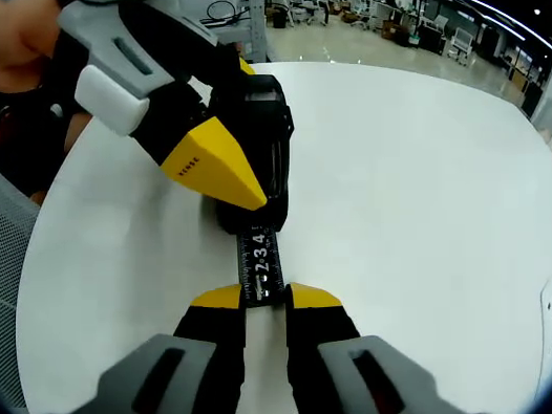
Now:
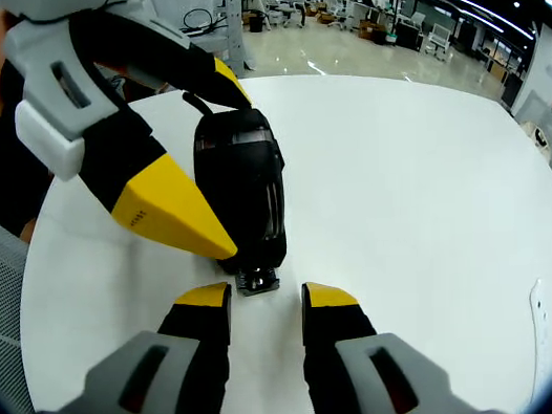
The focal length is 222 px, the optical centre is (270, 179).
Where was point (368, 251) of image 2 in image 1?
[378, 227]
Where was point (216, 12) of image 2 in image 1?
[240, 5]
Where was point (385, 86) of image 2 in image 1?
[403, 79]
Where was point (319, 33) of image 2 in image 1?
[342, 31]
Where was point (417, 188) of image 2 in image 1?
[429, 173]
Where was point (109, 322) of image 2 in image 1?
[109, 282]
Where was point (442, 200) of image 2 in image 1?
[454, 188]
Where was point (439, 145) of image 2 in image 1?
[453, 136]
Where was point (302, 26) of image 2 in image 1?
[326, 24]
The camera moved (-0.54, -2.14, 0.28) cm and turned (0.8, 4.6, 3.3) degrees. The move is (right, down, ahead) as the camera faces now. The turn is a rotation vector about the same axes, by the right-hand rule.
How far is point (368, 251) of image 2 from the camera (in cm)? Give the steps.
Match in image 1: (378, 227)
Lens distortion: too large to triangulate
Depth by eye: about 15.5 cm
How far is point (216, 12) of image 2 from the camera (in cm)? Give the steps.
Match in image 1: (240, 5)
Lens distortion: too large to triangulate
Depth by eye: about 73.6 cm
